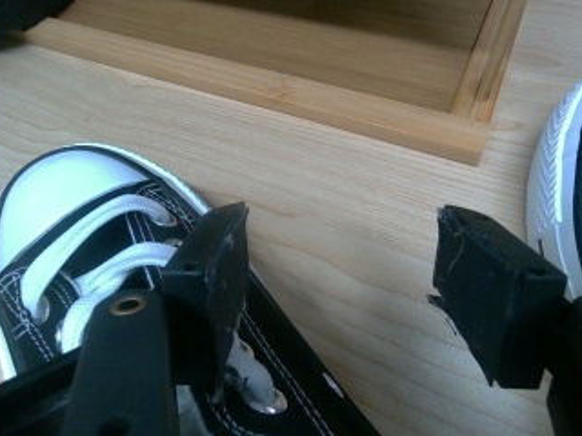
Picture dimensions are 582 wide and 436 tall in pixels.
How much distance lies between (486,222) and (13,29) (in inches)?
12.85

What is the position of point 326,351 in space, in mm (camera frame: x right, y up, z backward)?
(14, -51, -151)

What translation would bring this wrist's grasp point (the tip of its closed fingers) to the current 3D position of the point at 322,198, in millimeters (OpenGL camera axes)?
(3, 16, -77)

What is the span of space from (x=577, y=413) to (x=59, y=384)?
8.2 cm

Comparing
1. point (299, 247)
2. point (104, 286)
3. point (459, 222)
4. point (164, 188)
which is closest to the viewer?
point (459, 222)

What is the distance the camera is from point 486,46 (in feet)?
0.741

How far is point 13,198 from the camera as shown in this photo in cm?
15.1

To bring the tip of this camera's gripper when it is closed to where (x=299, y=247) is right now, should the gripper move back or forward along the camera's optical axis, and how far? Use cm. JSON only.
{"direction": "forward", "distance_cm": 6.4}

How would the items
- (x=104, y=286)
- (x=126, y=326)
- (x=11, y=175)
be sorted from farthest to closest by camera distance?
1. (x=11, y=175)
2. (x=104, y=286)
3. (x=126, y=326)

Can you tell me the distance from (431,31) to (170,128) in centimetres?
17.0

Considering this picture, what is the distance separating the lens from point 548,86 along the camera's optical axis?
0.704 feet

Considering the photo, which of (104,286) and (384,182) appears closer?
(104,286)

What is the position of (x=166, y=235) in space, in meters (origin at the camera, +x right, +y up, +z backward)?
(-0.043, -0.006, -0.138)

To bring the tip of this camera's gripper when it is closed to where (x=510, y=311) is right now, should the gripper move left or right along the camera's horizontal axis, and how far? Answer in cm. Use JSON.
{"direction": "right", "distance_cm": 2.7}

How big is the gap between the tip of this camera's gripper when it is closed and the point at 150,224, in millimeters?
66

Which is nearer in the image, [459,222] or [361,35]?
[459,222]

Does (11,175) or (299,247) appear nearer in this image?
(299,247)

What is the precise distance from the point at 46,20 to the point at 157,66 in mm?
109

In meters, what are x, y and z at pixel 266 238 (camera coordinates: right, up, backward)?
(-0.011, -0.010, -0.181)

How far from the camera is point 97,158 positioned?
0.157m

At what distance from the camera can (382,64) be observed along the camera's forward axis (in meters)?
0.230

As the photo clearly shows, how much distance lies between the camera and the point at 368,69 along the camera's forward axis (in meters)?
0.229

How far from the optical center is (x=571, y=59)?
0.225m

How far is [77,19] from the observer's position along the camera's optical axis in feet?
0.954

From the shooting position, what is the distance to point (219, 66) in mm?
237

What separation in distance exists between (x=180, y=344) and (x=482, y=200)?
155 millimetres

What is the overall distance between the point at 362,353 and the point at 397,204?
0.232ft
